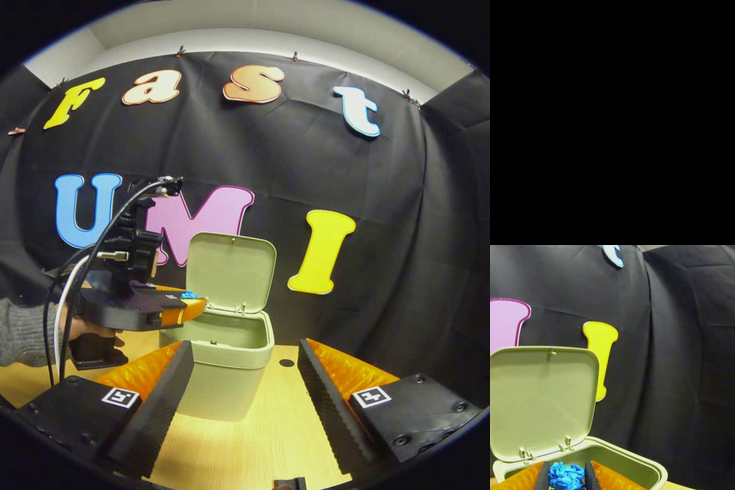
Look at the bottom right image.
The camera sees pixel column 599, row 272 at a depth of 54.0 centimetres.
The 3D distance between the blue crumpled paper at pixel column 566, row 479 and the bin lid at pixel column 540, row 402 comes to 14.6 centimetres.
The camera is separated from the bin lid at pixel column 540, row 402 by 21.9 centimetres.
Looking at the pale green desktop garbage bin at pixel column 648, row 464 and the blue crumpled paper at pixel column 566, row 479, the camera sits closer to the blue crumpled paper.
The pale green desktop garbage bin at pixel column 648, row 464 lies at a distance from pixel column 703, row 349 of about 64.8 centimetres.
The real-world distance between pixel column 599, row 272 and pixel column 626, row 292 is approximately 15.3 centimetres.
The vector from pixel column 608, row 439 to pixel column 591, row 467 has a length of 61.8 centimetres.
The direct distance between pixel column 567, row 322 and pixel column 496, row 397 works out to 33.3 centimetres.
